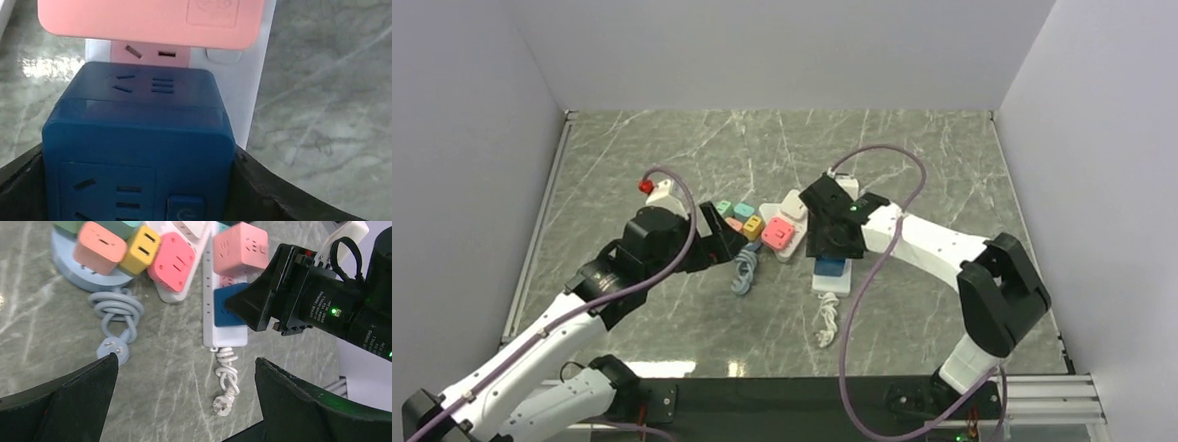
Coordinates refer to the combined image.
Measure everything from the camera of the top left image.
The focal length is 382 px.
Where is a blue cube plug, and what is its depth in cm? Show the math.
Pixel: (137, 167)
Edges: (44, 162), (229, 176)
Apparent span = sqrt((229 - 44)**2 + (176 - 162)**2) = 186 px
True span ~ 5.6 cm
Depth = focal length * true span / apparent span = 382 * 5.6 / 186 = 11.5 cm
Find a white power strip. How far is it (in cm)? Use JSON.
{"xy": [250, 70], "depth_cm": 15.4}
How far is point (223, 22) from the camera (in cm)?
9.9
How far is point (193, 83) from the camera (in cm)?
13.7
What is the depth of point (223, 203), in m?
0.118
